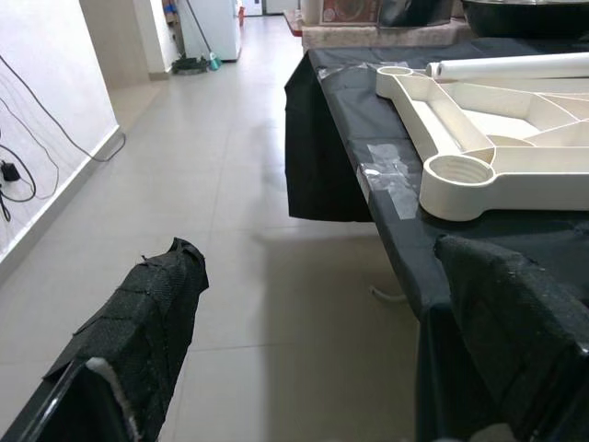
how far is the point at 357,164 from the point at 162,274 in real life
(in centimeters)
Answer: 35.5 cm
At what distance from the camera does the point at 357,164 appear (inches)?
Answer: 16.3 in
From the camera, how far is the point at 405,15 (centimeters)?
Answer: 113.5 cm
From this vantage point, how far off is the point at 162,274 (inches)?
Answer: 3.2 in
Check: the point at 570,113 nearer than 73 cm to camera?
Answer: yes
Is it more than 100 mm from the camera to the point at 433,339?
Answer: yes
